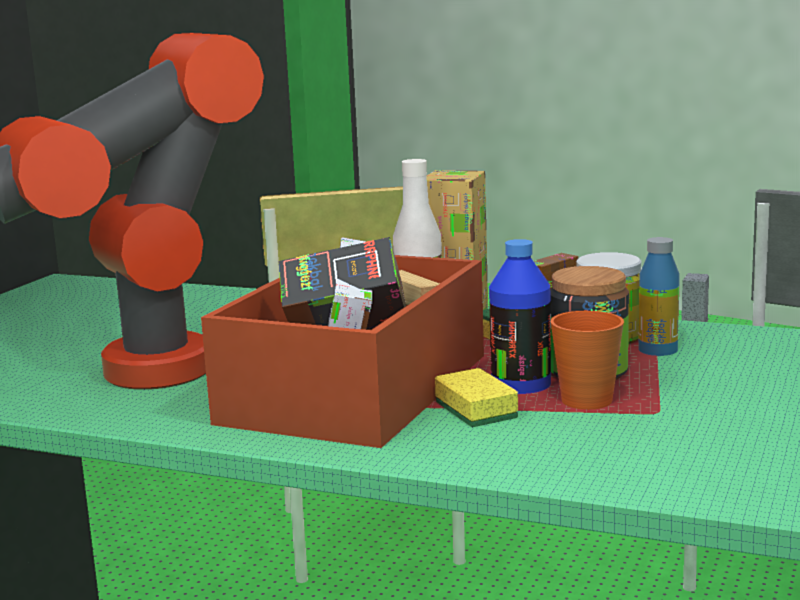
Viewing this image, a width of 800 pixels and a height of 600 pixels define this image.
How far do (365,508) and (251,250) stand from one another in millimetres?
2121

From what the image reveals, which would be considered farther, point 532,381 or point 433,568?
point 433,568

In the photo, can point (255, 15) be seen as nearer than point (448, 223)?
No

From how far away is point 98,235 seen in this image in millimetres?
1395

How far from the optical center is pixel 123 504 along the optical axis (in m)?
3.265

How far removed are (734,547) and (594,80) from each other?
3952 millimetres

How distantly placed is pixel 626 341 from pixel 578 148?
11.959 ft

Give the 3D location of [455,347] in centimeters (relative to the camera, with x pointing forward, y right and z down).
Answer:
(136.2, 6.3, 5.4)

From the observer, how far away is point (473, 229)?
60.45 inches

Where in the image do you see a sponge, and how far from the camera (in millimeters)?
(476, 397), 1232 millimeters

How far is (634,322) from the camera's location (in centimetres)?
146.4

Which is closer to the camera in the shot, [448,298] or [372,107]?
[448,298]

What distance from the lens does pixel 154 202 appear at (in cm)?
136.6

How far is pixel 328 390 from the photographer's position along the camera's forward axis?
1198mm

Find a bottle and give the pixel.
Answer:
(659, 299)

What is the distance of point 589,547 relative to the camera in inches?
114.92

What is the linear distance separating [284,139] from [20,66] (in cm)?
333.7

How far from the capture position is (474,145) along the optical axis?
204.51 inches

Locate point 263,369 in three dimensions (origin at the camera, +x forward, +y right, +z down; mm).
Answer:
(1224, -140, 71)
